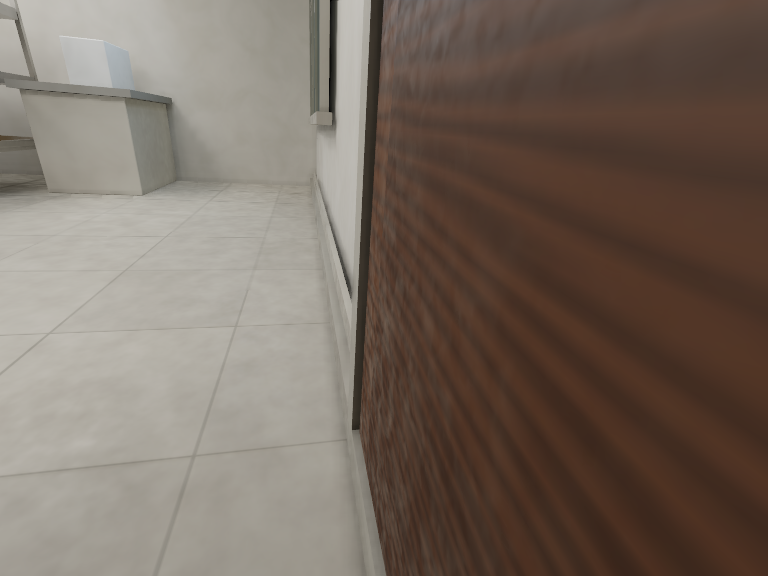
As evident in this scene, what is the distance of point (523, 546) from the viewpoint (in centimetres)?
18.5

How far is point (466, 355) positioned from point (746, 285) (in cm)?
16.7

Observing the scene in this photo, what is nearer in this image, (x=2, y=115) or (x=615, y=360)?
(x=615, y=360)

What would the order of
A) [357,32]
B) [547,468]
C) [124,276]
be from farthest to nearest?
[124,276] → [357,32] → [547,468]

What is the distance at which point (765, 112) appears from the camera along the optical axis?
8.5cm

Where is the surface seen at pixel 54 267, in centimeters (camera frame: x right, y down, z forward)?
(-158.5, -9.9, 175.2)

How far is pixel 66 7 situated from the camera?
11.586 ft

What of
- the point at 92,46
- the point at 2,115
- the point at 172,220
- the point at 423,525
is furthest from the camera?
the point at 2,115

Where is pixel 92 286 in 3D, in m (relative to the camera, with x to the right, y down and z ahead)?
(-1.275, -0.007, 1.594)

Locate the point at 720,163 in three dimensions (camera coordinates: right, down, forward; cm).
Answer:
(8.8, -3.2, 9.5)

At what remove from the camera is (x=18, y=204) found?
9.165ft

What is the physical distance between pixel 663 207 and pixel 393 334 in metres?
0.357

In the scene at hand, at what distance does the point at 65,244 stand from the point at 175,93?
273.3 centimetres

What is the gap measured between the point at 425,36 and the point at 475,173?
6.73 inches

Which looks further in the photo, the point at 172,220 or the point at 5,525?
the point at 172,220

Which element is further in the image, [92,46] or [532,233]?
[92,46]

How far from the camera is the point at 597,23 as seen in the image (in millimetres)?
133

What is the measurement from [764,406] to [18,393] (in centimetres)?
141.4

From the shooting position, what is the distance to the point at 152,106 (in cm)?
364.7

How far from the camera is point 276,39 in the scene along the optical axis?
13.021 ft

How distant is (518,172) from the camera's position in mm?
183

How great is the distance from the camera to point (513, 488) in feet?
0.634

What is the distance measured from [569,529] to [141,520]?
83.8 centimetres
